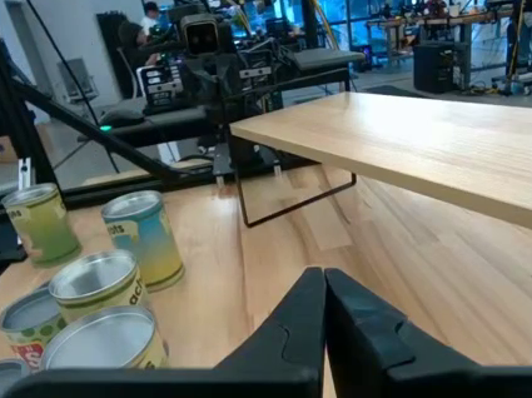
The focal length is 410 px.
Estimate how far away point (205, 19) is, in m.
0.534
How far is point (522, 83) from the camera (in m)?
3.449
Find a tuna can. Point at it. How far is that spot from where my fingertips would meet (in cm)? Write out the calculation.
Where the fingertips would meet: pixel (325, 282), depth ≈ 10.9 cm
Tuna can: pixel (112, 339), depth ≈ 24.2 cm
Ahead = object depth - fingertip depth = 24.2 - 10.9 = 13.3 cm
Right of the fingertips ≈ -11.6 cm
Down from the fingertips ≈ 5.7 cm
Distance = √(ahead² + right² + down²) = √(13.3² + (-11.6)² + 5.7²) = 18.5 cm
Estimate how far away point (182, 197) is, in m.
0.708
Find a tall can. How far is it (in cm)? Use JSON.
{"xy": [98, 283], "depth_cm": 30.8}
